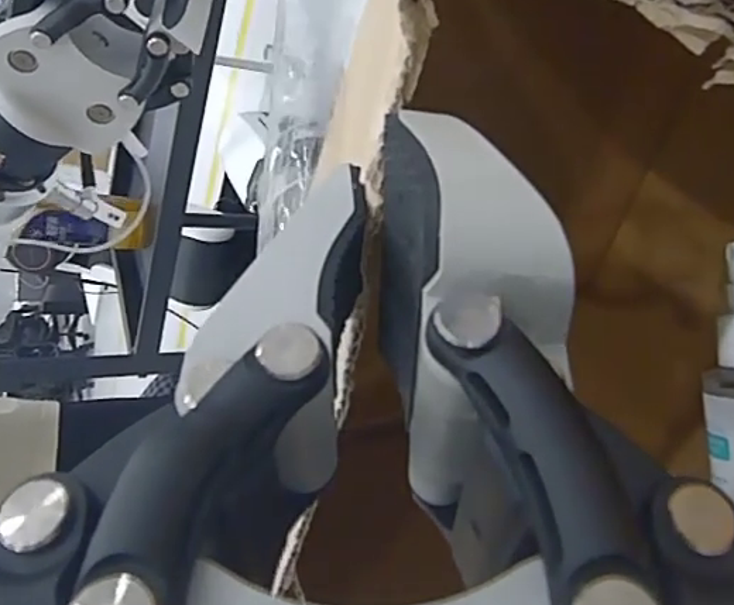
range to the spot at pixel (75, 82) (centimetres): 29
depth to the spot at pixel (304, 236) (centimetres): 10
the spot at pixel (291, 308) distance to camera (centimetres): 9
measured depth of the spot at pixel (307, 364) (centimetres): 8
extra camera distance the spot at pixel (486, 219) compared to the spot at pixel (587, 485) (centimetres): 2
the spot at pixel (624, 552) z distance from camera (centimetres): 7
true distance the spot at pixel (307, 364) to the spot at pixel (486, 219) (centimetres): 3
